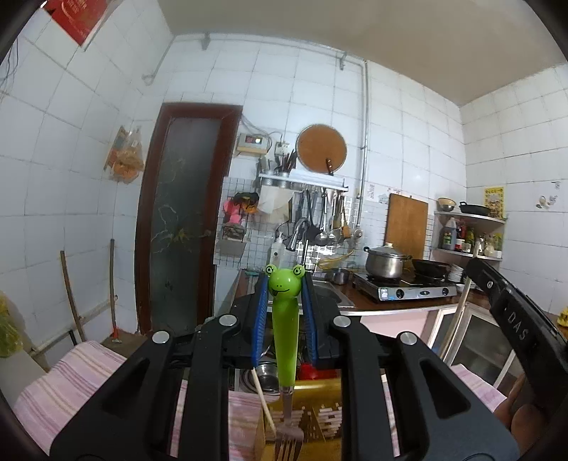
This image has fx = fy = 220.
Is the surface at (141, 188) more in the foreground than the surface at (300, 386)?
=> no
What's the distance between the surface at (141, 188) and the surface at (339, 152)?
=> approximately 1.47 m
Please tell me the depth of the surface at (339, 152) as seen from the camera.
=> approximately 1.48 m
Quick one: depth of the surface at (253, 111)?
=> approximately 1.41 m
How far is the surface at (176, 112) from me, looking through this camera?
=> approximately 1.35 m
